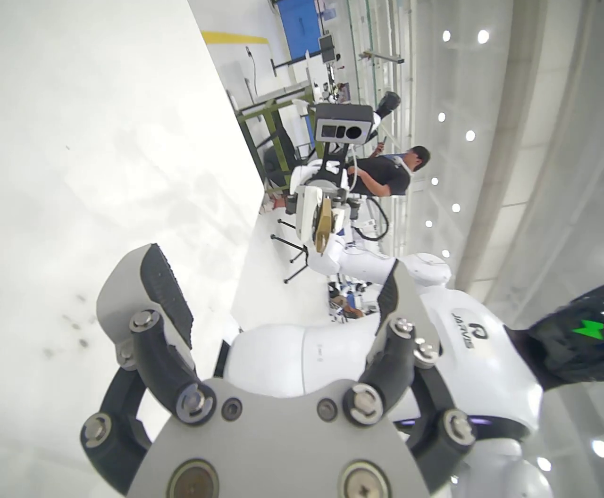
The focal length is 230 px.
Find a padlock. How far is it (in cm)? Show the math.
Position in the image: (324, 226)
Edges: (319, 253), (329, 199)
Size in pixels = √((329 − 319)² + (253 − 199)²) = 55 px
Real size ≈ 5.3 cm
Distance = focal length × real size / size in pixels = 230 × 5.3 / 55 = 22.2 cm
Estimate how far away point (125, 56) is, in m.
0.308
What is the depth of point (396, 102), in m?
2.229
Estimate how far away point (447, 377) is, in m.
0.365
